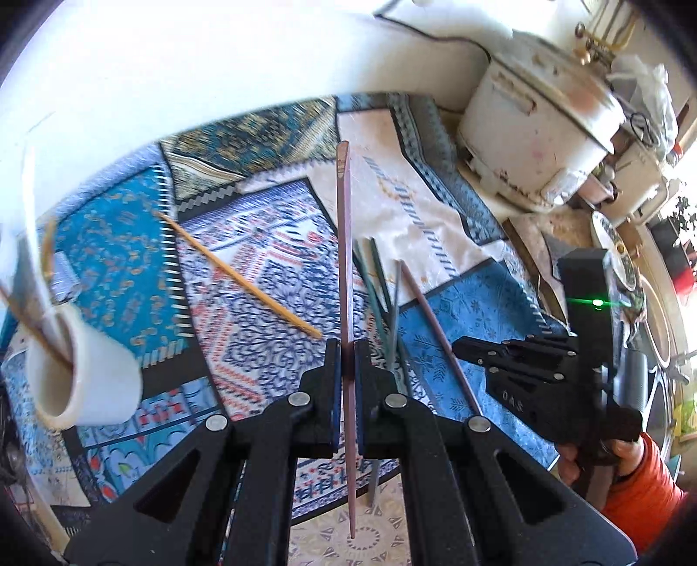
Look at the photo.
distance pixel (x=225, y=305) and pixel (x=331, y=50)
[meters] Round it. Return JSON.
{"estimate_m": 0.33}
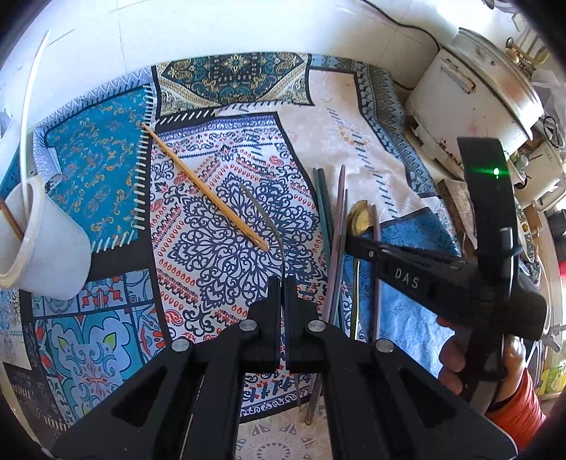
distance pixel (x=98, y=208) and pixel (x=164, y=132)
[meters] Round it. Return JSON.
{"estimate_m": 0.12}
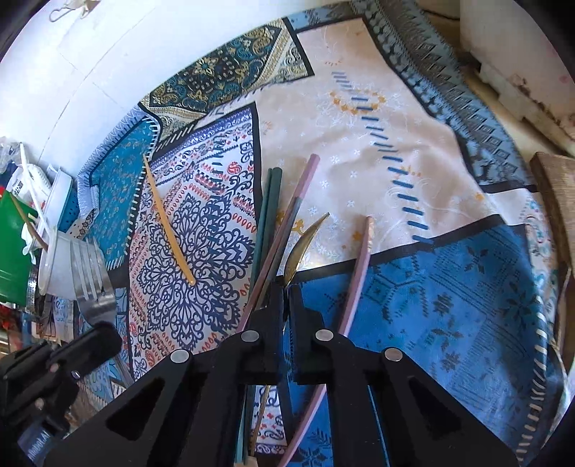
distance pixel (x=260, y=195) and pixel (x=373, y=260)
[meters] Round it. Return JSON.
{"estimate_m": 0.09}
